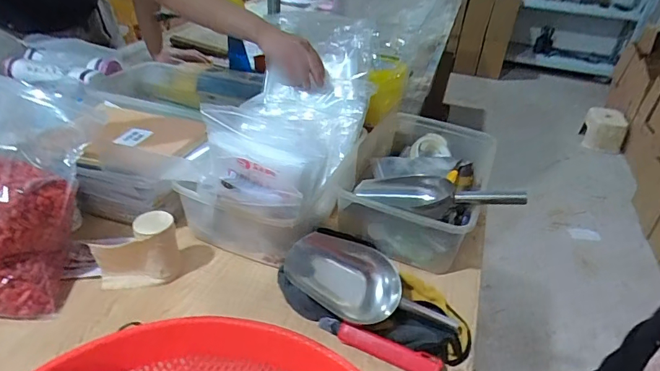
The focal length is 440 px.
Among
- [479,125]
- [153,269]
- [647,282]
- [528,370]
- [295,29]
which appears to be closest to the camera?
[153,269]

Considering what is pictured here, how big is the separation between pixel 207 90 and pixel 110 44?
1.918ft

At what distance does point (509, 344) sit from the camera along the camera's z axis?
1481 mm

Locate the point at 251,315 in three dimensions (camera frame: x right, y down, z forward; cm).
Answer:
(-12.0, 19.7, 66.3)

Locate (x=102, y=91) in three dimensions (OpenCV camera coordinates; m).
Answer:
(-0.521, -0.216, 0.997)

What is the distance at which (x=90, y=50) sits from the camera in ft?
3.71

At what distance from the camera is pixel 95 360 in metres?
0.51

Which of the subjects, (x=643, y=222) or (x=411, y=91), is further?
(x=643, y=222)

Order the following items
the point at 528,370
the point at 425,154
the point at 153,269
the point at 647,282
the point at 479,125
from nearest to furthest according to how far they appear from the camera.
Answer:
the point at 153,269, the point at 425,154, the point at 528,370, the point at 647,282, the point at 479,125

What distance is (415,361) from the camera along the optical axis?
58.5 cm

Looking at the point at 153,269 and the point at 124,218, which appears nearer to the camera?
the point at 153,269

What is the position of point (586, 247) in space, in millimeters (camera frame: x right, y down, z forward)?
(1136, 275, 1927)

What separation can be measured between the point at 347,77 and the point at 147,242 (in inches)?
19.87

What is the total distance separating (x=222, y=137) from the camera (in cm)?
61.4

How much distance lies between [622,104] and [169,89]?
239.8 cm

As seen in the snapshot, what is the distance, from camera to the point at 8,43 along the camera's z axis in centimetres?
111.3

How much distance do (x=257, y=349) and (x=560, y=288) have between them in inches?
68.98

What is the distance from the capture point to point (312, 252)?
627mm

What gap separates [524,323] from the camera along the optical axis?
156.7 centimetres

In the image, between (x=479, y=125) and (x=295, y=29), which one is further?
(x=479, y=125)

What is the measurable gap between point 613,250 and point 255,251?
1.84 m

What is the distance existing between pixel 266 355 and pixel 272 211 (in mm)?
195

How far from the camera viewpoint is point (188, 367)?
0.56 m
